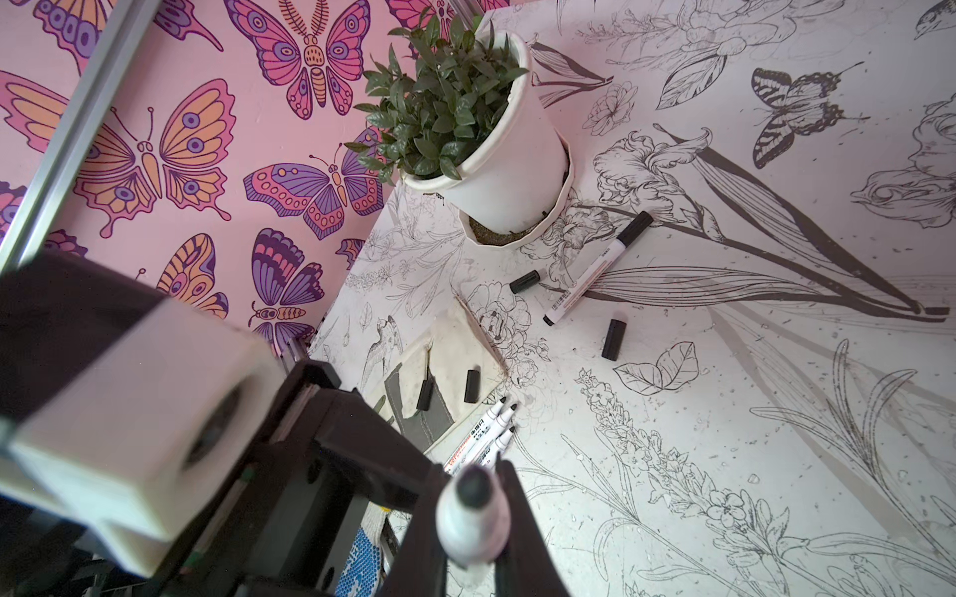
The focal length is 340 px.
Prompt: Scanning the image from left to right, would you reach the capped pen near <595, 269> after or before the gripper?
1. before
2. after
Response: 2

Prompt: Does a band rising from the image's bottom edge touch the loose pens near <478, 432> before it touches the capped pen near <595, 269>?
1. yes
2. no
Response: 1

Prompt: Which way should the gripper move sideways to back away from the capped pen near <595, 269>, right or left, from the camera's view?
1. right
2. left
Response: 2

